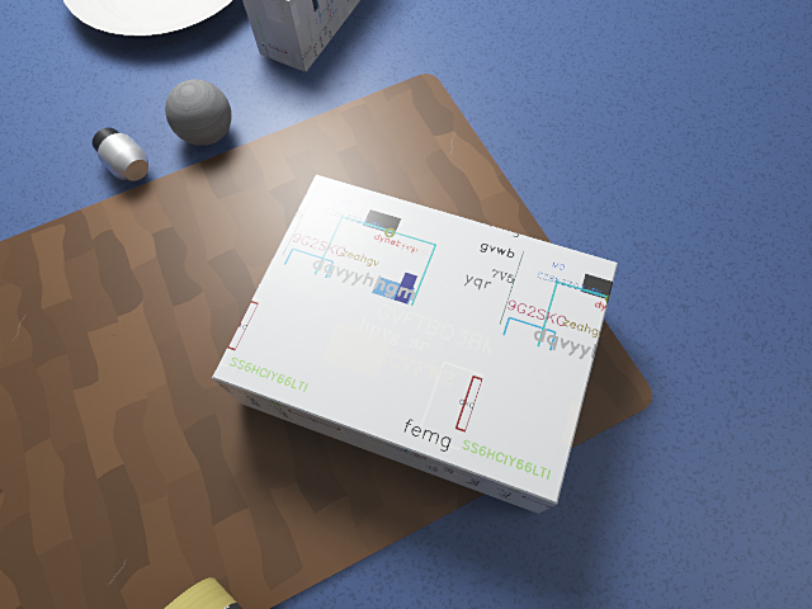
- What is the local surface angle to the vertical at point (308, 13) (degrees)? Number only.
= 0
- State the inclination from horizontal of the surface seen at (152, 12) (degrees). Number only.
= 0
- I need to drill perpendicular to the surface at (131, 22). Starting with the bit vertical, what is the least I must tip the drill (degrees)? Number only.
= 27
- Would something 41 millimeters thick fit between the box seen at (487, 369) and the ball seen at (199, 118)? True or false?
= true
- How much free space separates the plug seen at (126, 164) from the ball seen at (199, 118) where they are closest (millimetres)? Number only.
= 21
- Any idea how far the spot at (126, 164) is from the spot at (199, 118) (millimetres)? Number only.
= 52
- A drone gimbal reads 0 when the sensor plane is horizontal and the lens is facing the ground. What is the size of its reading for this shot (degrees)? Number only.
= 24
